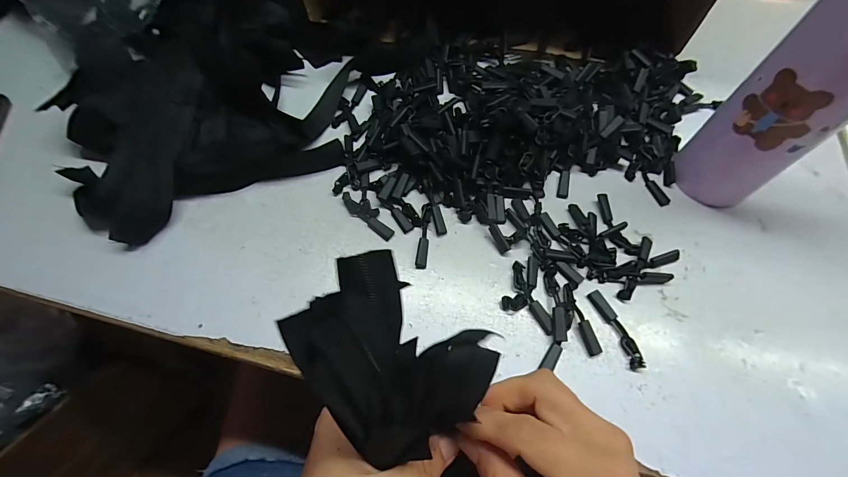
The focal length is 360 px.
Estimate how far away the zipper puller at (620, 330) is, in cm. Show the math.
Endpoints: (593, 290), (641, 369)
True size ≈ 6.6 cm
Size in pixels = sqrt((641 - 593)^2 + (369 - 290)^2) = 92 px
Distance = focal length * true size / size in pixels = 360 * 6.6 / 92 = 25.8 cm
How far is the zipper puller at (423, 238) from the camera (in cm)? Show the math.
Endpoints: (428, 202), (420, 269)
True size ≈ 5.4 cm
Size in pixels = sqrt((428 - 420)^2 + (269 - 202)^2) = 67 px
Distance = focal length * true size / size in pixels = 360 * 5.4 / 67 = 29.0 cm
